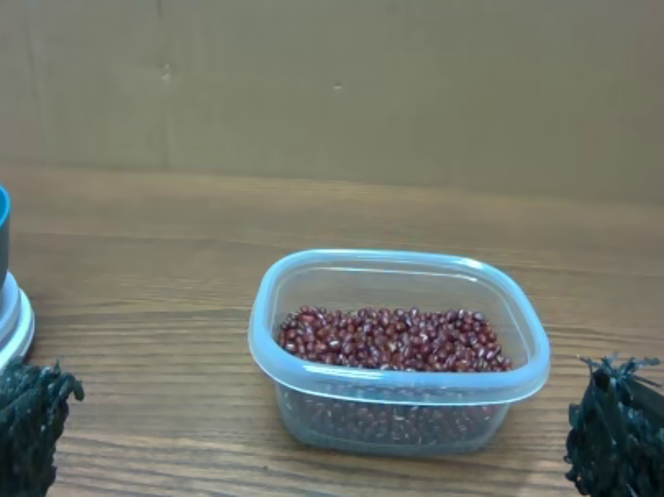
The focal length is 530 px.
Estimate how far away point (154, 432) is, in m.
0.299
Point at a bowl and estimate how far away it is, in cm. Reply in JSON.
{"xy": [354, 409], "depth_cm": 26.5}
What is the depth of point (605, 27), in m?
0.559
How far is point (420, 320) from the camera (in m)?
0.336
